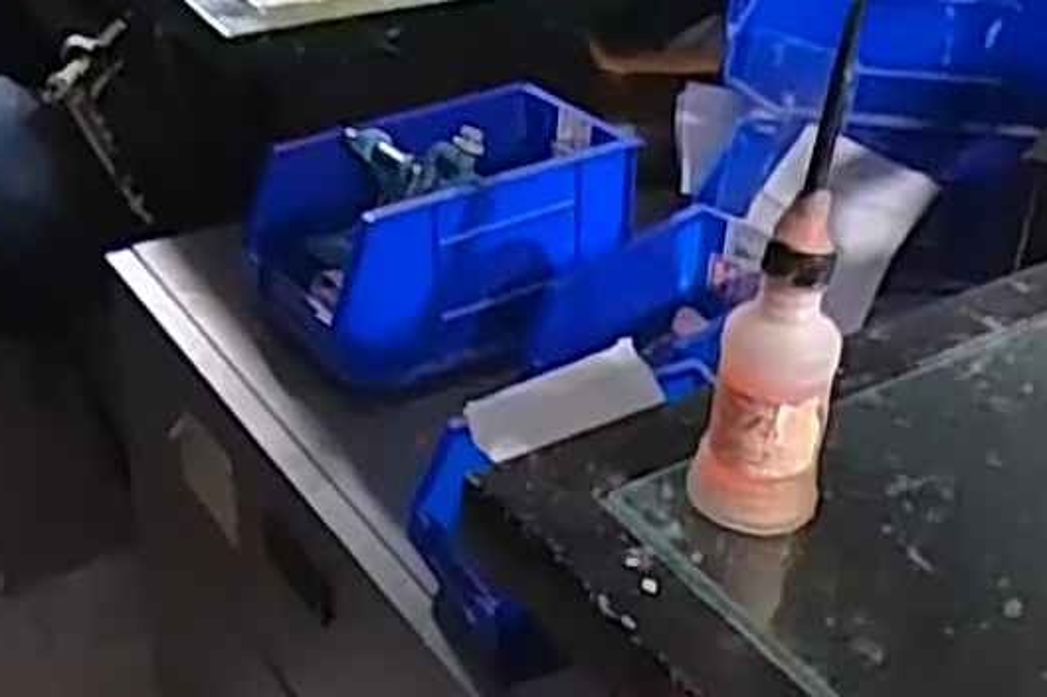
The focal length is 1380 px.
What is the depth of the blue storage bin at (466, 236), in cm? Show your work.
Edges: (247, 257), (639, 152)
True size: about 25.1 cm
Size in pixels = sqrt((639 - 247)^2 + (257 - 152)^2) = 406 px
Depth = focal length * true size / size in pixels = 1380 * 25.1 / 406 = 85.3 cm
